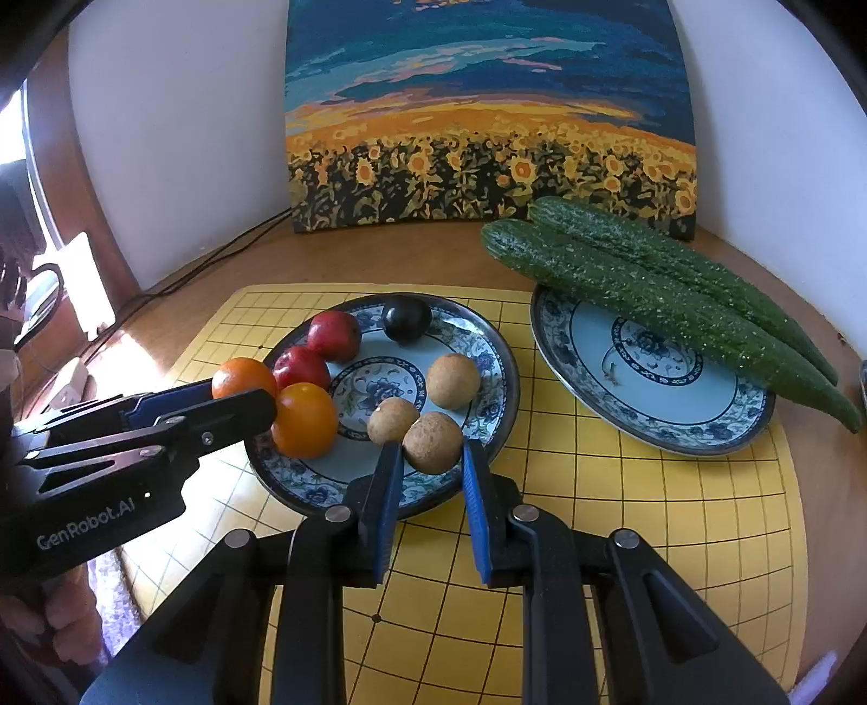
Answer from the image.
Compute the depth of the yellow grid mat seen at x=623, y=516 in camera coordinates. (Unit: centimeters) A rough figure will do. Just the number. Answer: 12
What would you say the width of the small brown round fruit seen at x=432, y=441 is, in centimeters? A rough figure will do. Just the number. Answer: 2
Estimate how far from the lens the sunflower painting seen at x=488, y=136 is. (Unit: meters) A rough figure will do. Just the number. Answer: 0.28
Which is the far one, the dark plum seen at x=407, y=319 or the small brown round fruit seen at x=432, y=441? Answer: dark plum
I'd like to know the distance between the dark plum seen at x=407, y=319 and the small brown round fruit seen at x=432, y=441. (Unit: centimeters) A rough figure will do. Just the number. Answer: 9
